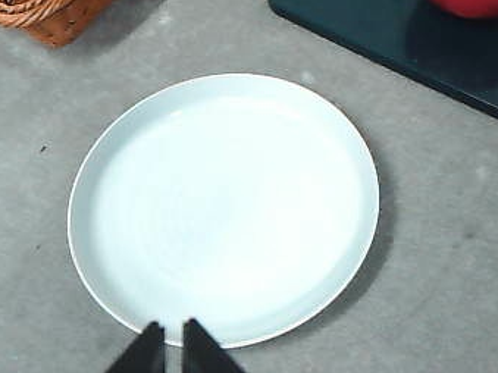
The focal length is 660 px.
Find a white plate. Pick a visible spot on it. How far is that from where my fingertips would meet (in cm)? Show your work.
Where the fingertips would meet: at (175, 342), depth ≈ 12.3 cm
White plate: at (222, 207), depth ≈ 40.3 cm
Forward = object depth - fingertip depth = 40.3 - 12.3 = 28.0 cm
Right of the fingertips ≈ 3.1 cm
Down from the fingertips ≈ -1.5 cm
Distance = √(forward² + right² + down²) = √(28.0² + 3.1² + (-1.5)²) = 28.2 cm
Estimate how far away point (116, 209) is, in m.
0.419
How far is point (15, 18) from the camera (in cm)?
44.8
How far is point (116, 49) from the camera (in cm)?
49.8
